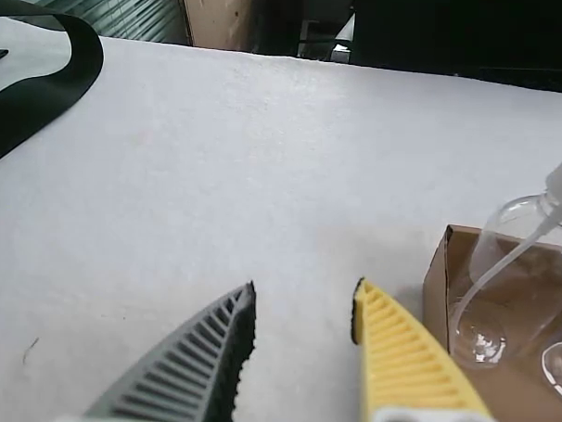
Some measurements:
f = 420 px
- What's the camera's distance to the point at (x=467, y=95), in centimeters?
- 43.2 cm
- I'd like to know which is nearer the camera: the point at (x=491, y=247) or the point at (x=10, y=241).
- the point at (x=491, y=247)
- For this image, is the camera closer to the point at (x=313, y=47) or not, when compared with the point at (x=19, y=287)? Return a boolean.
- false
